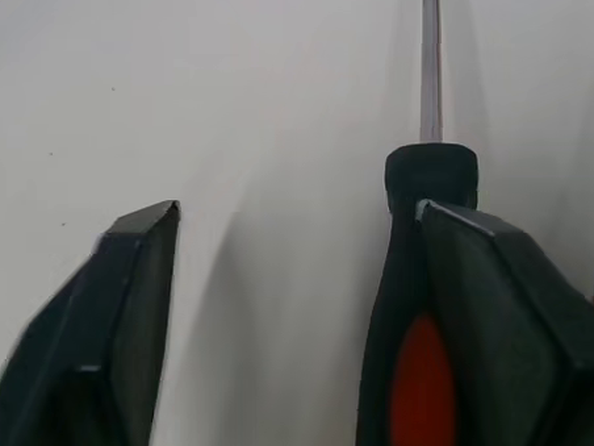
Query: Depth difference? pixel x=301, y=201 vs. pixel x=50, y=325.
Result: 6.6 cm
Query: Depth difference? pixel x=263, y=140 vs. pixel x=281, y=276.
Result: 2.1 cm
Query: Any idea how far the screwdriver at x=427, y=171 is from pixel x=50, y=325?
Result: 7.9 cm
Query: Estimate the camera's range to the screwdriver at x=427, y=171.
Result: 11.2 cm
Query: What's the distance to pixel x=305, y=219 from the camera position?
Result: 12.8 cm
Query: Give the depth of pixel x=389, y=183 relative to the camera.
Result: 11.5 cm
